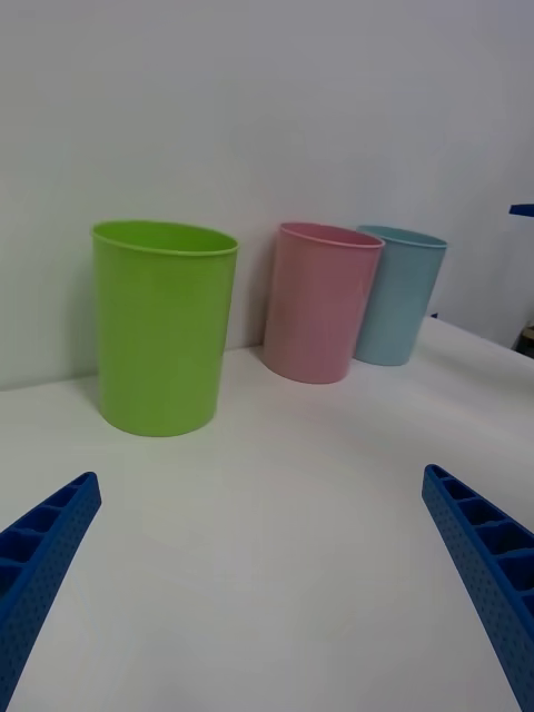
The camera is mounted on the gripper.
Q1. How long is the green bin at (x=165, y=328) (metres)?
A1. 0.261 m

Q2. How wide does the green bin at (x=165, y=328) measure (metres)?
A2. 0.142 m

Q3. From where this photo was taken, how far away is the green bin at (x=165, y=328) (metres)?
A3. 0.444 m

